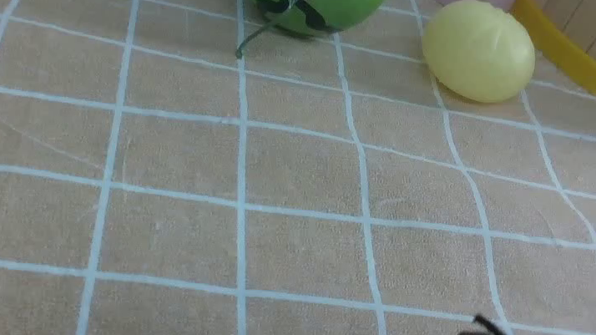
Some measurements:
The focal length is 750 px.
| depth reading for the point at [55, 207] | 24.6 cm |
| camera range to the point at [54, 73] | 28.9 cm |
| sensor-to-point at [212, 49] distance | 32.9 cm |
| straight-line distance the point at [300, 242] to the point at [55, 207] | 8.4 cm |
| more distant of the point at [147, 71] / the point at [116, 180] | the point at [147, 71] |
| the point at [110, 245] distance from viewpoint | 24.1 cm |
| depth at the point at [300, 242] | 26.5 cm |
